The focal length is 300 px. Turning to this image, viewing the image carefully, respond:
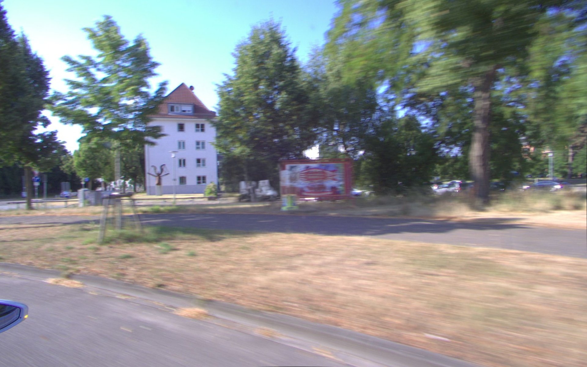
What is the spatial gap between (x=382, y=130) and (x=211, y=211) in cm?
1331

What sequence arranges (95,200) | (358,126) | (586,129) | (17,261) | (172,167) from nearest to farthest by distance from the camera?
(17,261), (358,126), (95,200), (172,167), (586,129)

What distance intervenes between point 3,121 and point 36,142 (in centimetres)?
1239

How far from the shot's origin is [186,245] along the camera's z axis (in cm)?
757

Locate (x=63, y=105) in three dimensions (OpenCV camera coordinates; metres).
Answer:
(-6.23, -2.17, 8.11)

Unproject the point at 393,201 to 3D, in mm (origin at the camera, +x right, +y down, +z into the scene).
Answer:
(5353, 637, 16079)

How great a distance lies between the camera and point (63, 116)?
24.5 feet

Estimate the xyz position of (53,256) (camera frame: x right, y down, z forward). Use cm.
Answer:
(-510, 136, 636)

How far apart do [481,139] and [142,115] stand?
41.4 feet

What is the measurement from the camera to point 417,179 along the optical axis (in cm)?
2104

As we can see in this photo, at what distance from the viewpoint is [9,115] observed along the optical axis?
443 inches

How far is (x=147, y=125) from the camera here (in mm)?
8009

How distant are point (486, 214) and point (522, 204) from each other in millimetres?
2695

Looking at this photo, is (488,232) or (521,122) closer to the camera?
(488,232)

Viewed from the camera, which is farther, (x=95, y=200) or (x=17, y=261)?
(x=95, y=200)

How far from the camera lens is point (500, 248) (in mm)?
6366

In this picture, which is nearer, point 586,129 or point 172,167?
point 172,167

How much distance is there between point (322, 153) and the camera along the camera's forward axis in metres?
19.4

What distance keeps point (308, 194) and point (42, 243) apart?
10.1 m

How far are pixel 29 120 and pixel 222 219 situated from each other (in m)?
8.35

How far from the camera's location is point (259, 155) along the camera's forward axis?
1519 cm

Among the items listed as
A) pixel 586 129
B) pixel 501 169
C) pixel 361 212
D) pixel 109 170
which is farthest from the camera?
pixel 586 129

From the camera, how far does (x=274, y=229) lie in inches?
357
